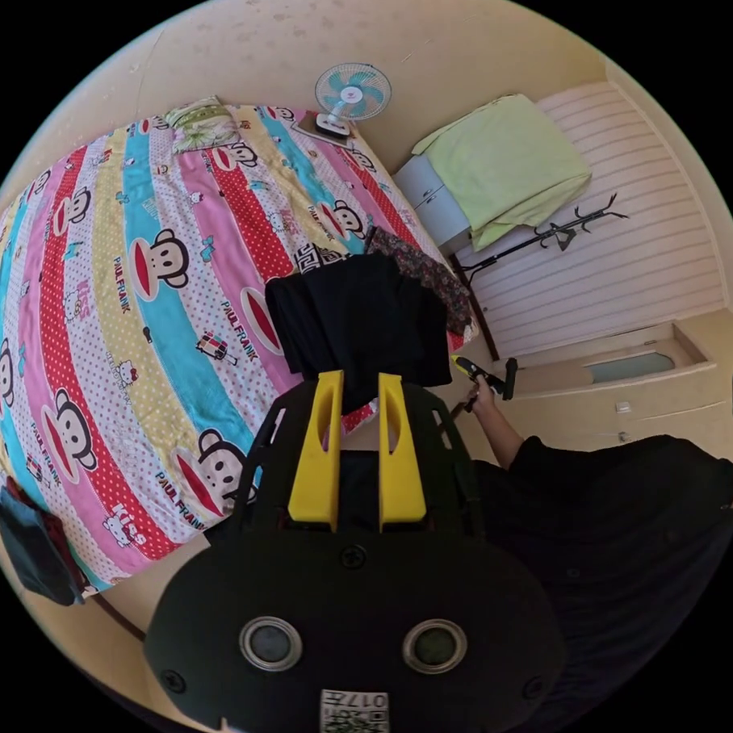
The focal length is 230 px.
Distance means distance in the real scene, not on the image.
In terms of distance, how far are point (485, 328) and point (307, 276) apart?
234.8 cm

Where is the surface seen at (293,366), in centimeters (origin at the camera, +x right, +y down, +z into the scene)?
(-17.2, -0.2, 52.0)

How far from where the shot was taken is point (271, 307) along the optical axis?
1.692 feet

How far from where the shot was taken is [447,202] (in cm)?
147.0

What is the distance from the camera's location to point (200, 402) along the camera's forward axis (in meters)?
0.40

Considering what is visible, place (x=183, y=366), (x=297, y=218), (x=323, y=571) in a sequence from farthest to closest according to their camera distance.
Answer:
1. (x=297, y=218)
2. (x=183, y=366)
3. (x=323, y=571)

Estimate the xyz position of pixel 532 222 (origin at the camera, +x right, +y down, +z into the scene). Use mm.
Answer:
(1234, -1094, 1243)

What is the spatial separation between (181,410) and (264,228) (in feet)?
1.72

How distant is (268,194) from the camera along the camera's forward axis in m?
0.57

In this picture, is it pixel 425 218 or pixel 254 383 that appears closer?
pixel 254 383

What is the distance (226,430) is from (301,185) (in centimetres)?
82.3

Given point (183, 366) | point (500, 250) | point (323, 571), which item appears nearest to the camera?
point (323, 571)

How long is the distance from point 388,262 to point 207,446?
55.6cm

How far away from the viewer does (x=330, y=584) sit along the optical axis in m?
0.04

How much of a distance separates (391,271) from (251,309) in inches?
13.36

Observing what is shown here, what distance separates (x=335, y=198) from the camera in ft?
2.36

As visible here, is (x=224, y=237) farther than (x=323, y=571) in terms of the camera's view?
Yes

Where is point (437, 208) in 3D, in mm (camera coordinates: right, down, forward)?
(581, -1290, 1562)

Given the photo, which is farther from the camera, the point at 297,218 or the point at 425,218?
the point at 425,218

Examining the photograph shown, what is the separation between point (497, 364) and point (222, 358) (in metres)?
2.48

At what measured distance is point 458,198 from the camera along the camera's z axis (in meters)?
1.38

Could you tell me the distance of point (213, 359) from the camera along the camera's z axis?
0.44m
